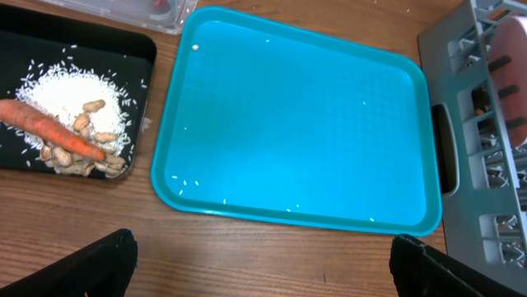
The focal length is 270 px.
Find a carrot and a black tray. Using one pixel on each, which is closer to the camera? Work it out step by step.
Carrot: pixel (20, 115), depth ≈ 27.5 cm
Black tray: pixel (37, 33), depth ≈ 32.8 cm
Depths: 27.5 < 32.8
Answer: carrot
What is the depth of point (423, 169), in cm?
42.3
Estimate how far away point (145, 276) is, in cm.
29.2
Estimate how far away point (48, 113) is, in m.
0.31
